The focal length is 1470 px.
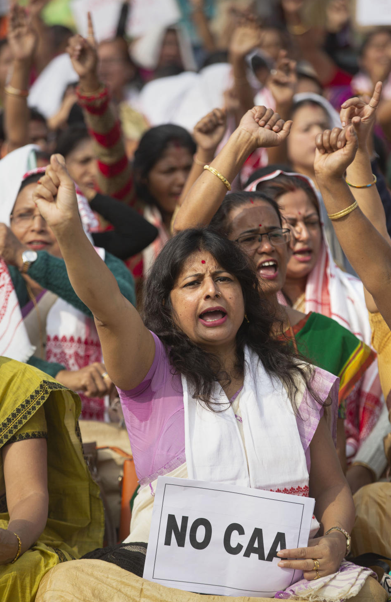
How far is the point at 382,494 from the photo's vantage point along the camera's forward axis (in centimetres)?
574

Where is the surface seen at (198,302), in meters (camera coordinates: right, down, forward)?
(0.01, 0.00, 4.94)

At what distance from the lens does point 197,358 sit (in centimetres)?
495

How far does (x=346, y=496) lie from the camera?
494 cm

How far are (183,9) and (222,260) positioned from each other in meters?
11.4

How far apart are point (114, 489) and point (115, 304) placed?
2228 millimetres

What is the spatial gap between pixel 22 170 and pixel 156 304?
10.7ft

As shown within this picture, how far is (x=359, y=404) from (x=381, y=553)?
1.87m

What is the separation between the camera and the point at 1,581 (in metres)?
4.50

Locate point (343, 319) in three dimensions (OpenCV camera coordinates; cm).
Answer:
(75, 9, 745)

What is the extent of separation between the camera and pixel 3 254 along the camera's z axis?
678 centimetres

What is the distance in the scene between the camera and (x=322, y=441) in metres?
5.04

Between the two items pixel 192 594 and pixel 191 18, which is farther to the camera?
pixel 191 18

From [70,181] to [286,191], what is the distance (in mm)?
3453

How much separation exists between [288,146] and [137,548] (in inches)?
226

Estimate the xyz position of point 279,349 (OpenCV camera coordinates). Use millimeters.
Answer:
(304, 176, 5305)

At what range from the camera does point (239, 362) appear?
515 cm

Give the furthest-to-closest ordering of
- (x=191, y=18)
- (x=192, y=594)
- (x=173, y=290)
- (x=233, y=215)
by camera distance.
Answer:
1. (x=191, y=18)
2. (x=233, y=215)
3. (x=173, y=290)
4. (x=192, y=594)

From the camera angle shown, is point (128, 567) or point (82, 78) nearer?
point (128, 567)

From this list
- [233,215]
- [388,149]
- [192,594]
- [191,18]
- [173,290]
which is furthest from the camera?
[191,18]

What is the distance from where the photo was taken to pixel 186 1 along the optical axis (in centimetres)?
1601

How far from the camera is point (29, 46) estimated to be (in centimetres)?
980
